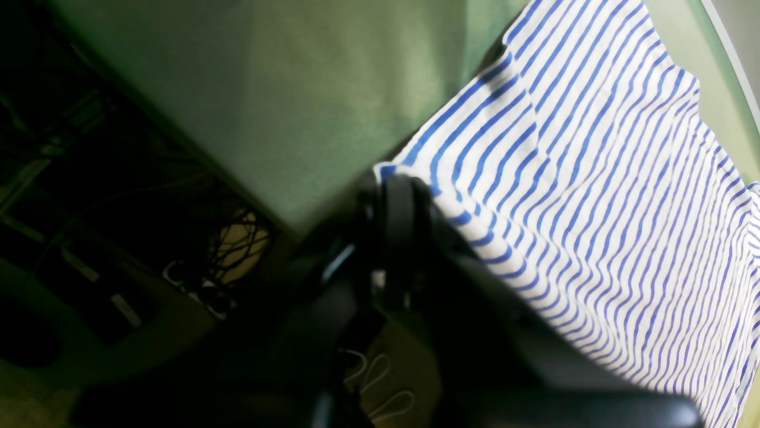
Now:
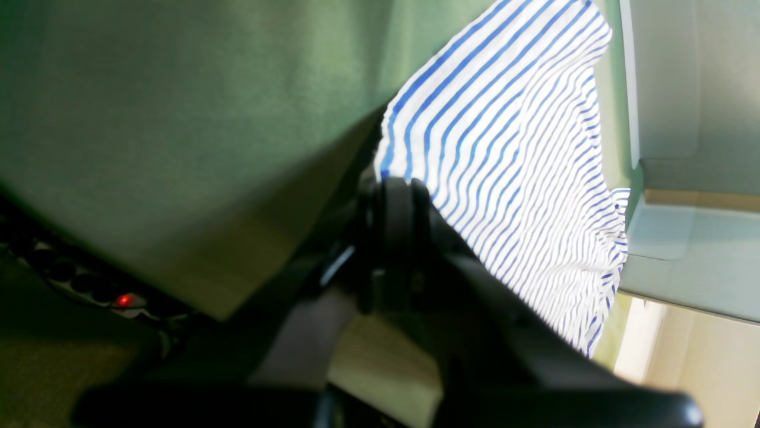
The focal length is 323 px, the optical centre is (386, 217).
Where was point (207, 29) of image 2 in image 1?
[334, 69]
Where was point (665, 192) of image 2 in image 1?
out of view
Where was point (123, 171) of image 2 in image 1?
[285, 159]
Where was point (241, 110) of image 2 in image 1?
[356, 119]
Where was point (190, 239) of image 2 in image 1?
[322, 208]
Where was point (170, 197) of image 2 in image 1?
[311, 177]
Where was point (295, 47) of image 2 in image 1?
[391, 75]
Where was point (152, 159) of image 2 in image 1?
[301, 151]
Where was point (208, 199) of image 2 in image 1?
[334, 180]
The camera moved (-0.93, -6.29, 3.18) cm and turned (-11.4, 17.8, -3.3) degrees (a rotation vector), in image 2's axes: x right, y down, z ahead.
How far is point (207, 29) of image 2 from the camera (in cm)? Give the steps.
In image 1: (334, 69)
Lens distortion: small
With the camera's turn undone = (334, 69) rotated by (11.4, -17.8, 3.3) degrees = (220, -48)
Shift in y = -48 - 29 = -77 px
Pixels from centre = -48 - 217 = -265 px
Depth = (focal length × move down - pixels from centre × move ahead) / shift = (323 × (-6.29) - (-265) × 3.18) / (-77) = (-2031.67 - (-842.7)) / (-77) = -1188.97 / (-77) = 15.4 cm
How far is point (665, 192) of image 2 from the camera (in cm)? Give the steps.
In image 1: out of view, so can't triangulate
Depth by eye ≈ 78.1 cm
